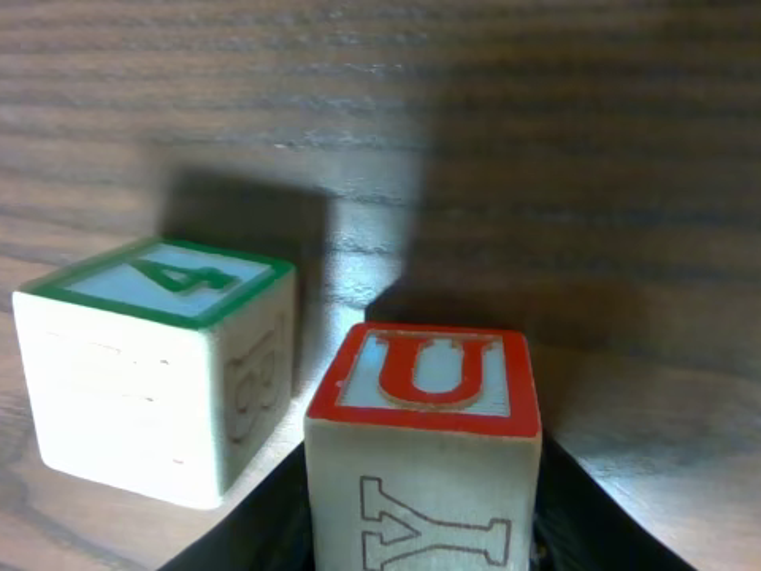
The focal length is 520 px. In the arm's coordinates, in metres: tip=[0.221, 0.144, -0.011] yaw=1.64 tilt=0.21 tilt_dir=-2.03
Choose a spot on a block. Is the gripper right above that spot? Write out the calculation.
Block: pixel (157, 324)
Spot straight below the gripper: (426, 451)
Offset right in the picture ~ -0.034 m
Offset up in the picture ~ 0.035 m
Picture right, in the arm's axes = (cos(yaw), sin(yaw)) = (cos(1.64), sin(1.64)) = (-0.069, 0.998)
Picture up, in the arm's axes = (-sin(yaw), cos(yaw)) = (-0.998, -0.069)
Move = offset right * picture right + offset up * picture up = -0.034 * (-0.069, 0.998) + 0.035 * (-0.998, -0.069) = (-0.033, -0.036) m
New position = tip + move = (0.221, 0.144) + (-0.033, -0.036) = (0.188, 0.108) m
Length of the move = sqrt((-0.033)**2 + (-0.036)**2) = 0.049 m
Lined up (within 0.02 m)? 0.049 >= 0.02, so no
